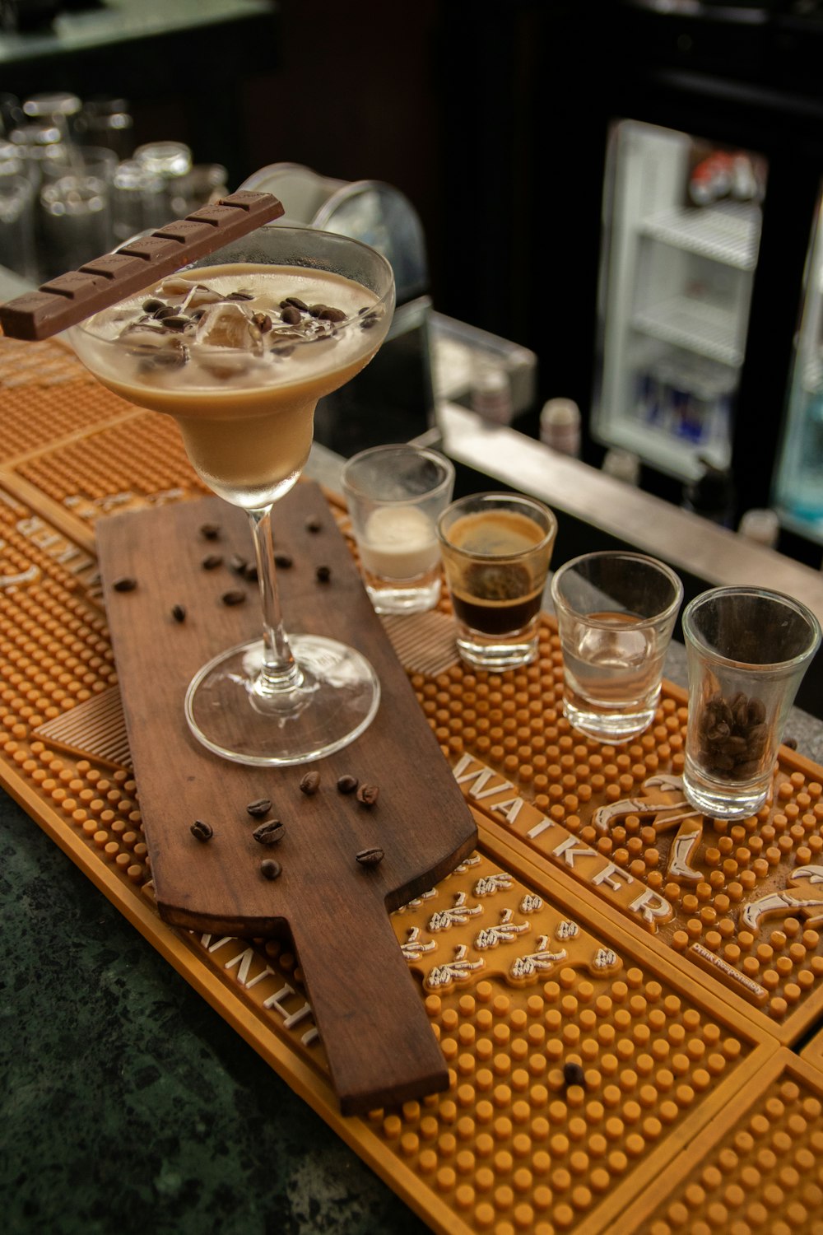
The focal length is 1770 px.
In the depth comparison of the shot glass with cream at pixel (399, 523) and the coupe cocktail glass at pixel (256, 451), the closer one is the coupe cocktail glass.
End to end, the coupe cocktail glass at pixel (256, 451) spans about 7 in.
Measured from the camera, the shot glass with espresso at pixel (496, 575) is 25 in away.
